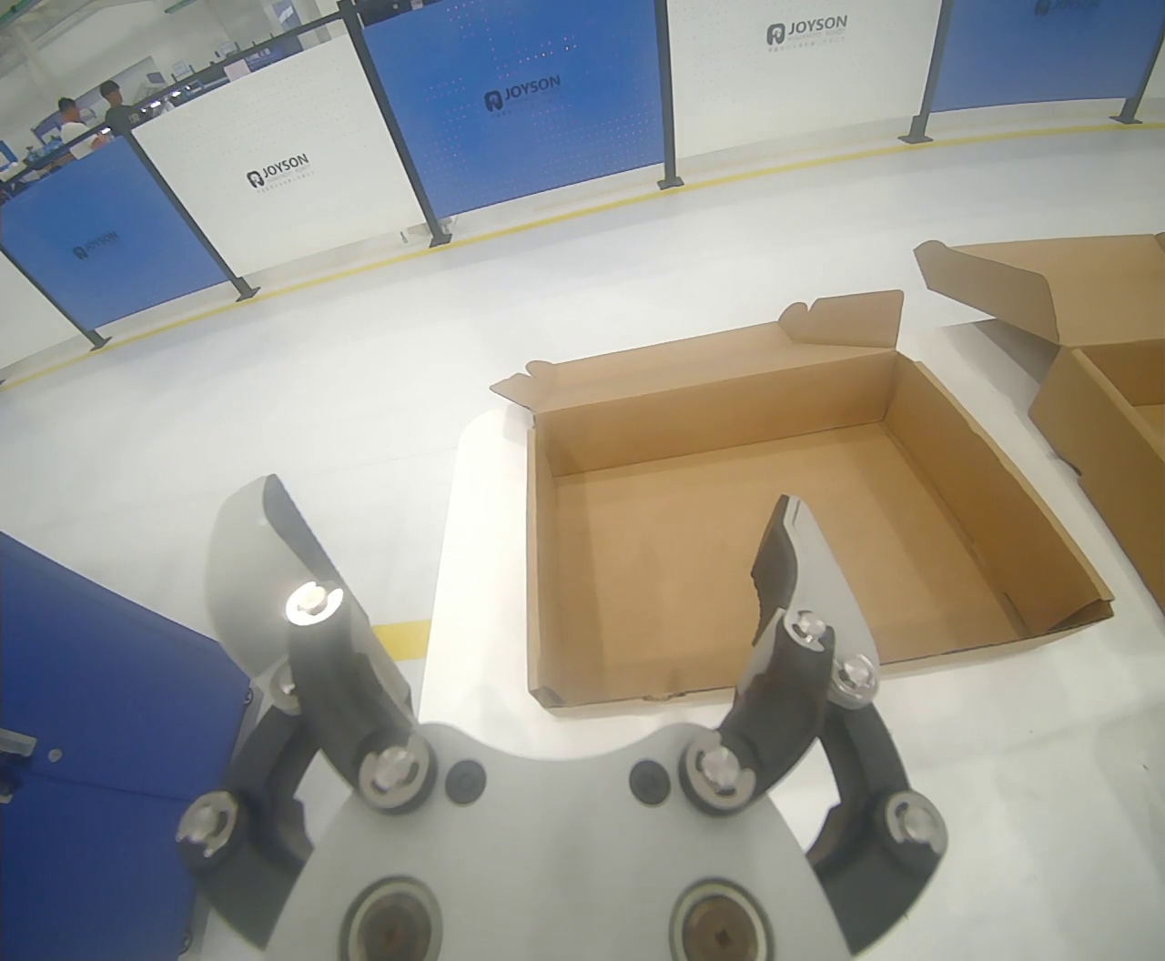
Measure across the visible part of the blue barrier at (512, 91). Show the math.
Physical span ≈ 144.9 cm
Edge pixels: (397, 120), (658, 55)
Apparent span = √((658 - 397)² + (120 - 55)²) = 269 px
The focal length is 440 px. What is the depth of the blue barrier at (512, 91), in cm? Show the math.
Distance = focal length × physical span / apparent span = 440 × 144.9 / 269 = 237.0 cm
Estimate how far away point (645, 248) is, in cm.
220.4
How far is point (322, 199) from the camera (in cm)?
259.2
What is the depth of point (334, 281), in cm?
278.5
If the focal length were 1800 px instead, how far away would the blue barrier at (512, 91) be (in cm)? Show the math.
Distance = focal length × physical span / apparent span = 1800 × 144.9 / 269 = 969.6 cm
